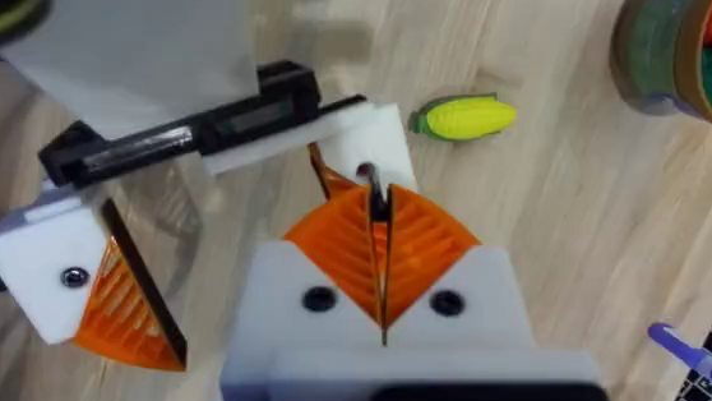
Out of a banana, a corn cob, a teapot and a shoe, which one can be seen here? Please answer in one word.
Corn
Depth estimate for the spot at pixel <653, 54>, please. Tell me briefly.
Close to 37.1 centimeters.
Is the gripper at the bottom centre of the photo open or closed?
It's closed
Work out how far the spot at pixel <268, 302> is from the camera's viewpoint. Tell me briefly.
Around 14.1 centimeters.
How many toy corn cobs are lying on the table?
Just one
What's the camera's distance to the spot at pixel <648, 253>? Tell me briefly.
Looks like 50.5 centimeters.
